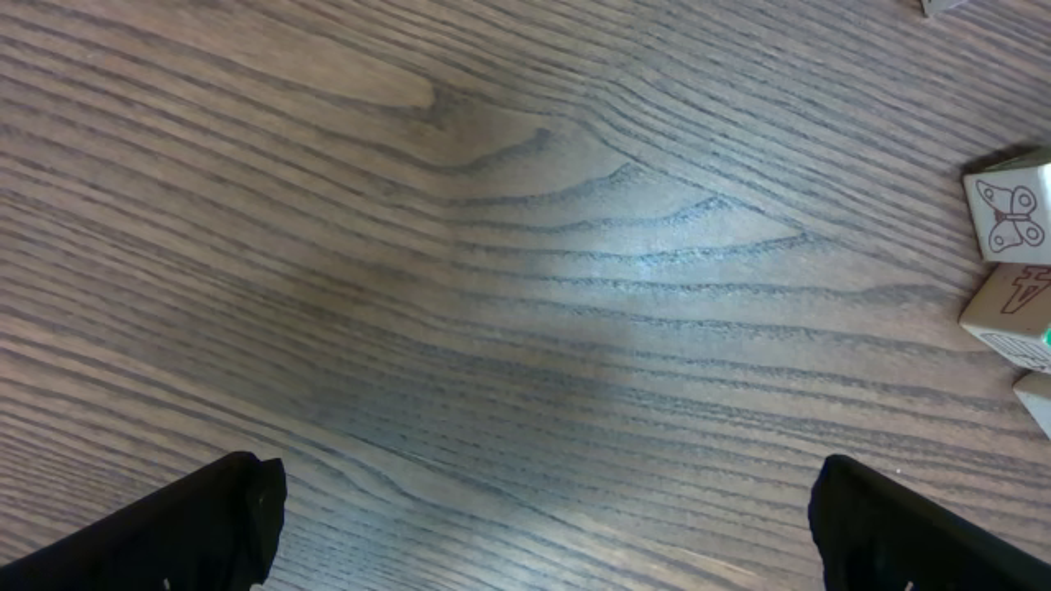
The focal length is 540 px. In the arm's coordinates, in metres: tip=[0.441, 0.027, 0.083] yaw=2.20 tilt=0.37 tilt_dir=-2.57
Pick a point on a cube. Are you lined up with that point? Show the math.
Cube: pixel (1009, 189)
Going straight down, the gripper lands at: (518, 373)
Offset right in the picture ≈ 0.151 m
Offset up in the picture ≈ 0.062 m
Picture right, in the arm's axes = (cos(yaw), sin(yaw)) = (cos(2.20), sin(2.20)) = (-0.589, 0.808)
Picture up, in the arm's axes = (-sin(yaw), cos(yaw)) = (-0.808, -0.589)
Move = offset right × picture right + offset up × picture up = 0.151 × (-0.589, 0.808) + 0.062 × (-0.808, -0.589) = (-0.139, 0.085) m
Goal = tip + move = (0.441, 0.027) + (-0.139, 0.085) = (0.302, 0.112) m
Distance to move = √((-0.139)² + 0.085²) = 0.163 m
Lined up (within 0.02 m)? 0.163 ≥ 0.02, so no
